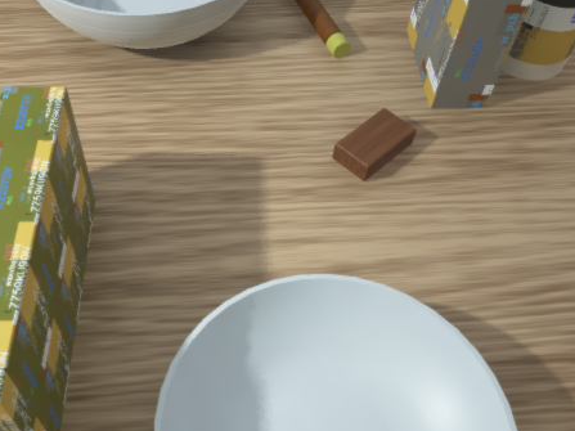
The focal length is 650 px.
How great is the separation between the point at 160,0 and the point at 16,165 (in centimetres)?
29.4

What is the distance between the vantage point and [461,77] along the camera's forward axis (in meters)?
0.481

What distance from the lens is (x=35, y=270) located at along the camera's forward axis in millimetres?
288

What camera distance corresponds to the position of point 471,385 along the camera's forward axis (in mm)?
338

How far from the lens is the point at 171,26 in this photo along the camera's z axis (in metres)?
0.458

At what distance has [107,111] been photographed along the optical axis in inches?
18.79

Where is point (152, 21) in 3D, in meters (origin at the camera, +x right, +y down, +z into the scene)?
(-0.094, -0.135, 0.450)

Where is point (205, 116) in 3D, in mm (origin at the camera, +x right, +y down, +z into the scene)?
(-62, -74, 482)

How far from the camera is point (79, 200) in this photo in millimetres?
377

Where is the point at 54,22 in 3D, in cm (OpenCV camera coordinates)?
(-19.6, -16.3, 53.5)

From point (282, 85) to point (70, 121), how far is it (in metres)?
0.198

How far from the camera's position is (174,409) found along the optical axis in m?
0.314

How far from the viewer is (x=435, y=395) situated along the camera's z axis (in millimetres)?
348

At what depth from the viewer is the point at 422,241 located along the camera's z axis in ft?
1.405
